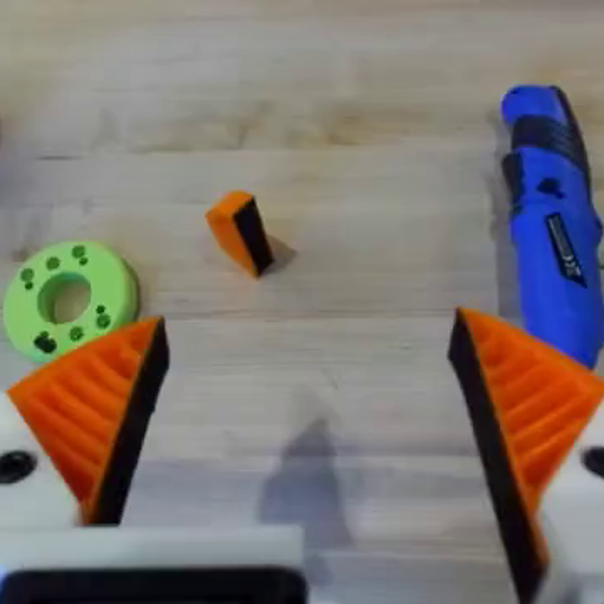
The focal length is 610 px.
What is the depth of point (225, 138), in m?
0.475
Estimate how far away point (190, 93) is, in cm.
49.5
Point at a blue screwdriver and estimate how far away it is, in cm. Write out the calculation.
Pixel: (554, 225)
Endpoints: (510, 232), (600, 221)
Apparent size = sqrt((600 - 510)^2 + (232 - 221)^2) = 91 px
Real size: about 5.5 cm
Distance = focal length * real size / apparent size = 610 * 5.5 / 91 = 36.9 cm
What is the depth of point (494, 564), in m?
0.347
